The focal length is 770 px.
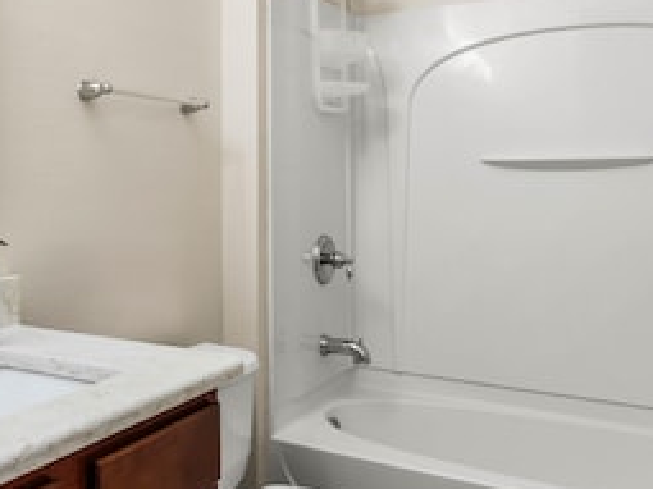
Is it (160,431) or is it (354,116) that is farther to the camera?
(354,116)

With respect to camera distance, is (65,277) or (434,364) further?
(434,364)

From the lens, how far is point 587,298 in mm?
2652

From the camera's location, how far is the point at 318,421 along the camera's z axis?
244cm

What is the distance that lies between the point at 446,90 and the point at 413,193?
368mm

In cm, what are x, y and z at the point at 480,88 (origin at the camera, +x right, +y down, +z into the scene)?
(49, -53, 272)

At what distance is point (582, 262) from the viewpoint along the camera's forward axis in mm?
2650

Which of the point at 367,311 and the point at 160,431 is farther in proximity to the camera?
the point at 367,311

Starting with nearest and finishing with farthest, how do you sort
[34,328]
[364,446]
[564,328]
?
1. [34,328]
2. [364,446]
3. [564,328]

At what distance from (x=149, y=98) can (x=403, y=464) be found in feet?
3.79

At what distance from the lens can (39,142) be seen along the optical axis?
4.94ft

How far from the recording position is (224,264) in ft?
7.35

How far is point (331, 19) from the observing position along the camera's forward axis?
2592 millimetres

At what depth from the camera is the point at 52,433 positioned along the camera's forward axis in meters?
0.83

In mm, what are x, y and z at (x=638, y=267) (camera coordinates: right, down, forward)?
(908, 57, 2607)

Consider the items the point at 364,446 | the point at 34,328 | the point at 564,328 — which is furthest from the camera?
the point at 564,328

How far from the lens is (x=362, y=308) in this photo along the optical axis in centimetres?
289

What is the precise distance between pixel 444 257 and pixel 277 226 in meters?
0.72

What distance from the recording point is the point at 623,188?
8.56ft

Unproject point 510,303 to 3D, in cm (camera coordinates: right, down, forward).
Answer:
(57, 18, 273)

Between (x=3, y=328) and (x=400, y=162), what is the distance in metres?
1.74

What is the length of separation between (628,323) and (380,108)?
1029mm

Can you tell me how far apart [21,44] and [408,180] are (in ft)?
5.36
